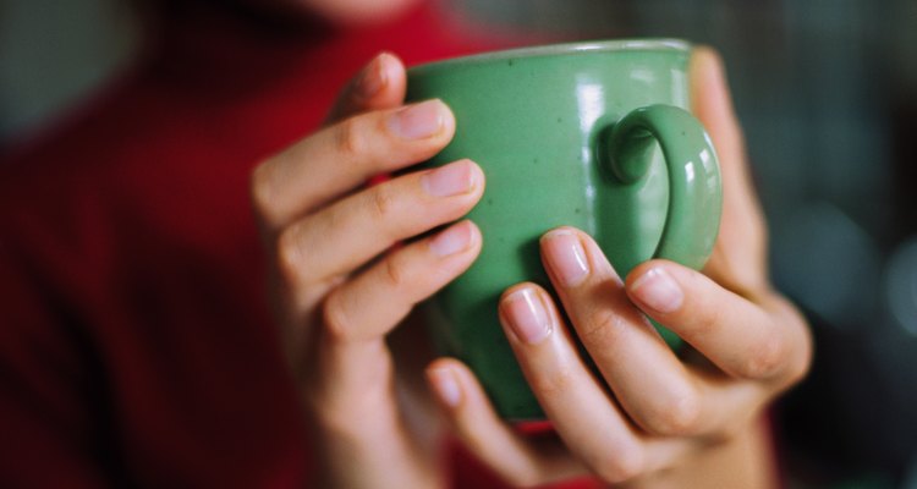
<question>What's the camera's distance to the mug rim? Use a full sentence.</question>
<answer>In this image, the depth of the mug rim is roughly 33.5 cm.</answer>
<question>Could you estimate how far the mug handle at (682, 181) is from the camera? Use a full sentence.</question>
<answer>In camera coordinates, the mug handle at (682, 181) has a depth of 32.2 cm.</answer>
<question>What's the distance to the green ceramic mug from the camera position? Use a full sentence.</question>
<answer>Seen from the camera, the green ceramic mug lies at a depth of 34.3 cm.</answer>
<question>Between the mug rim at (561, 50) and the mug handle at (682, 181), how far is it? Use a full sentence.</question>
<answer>In the real scene, the mug handle at (682, 181) and the mug rim at (561, 50) are separated by 5.3 cm, point to point.</answer>
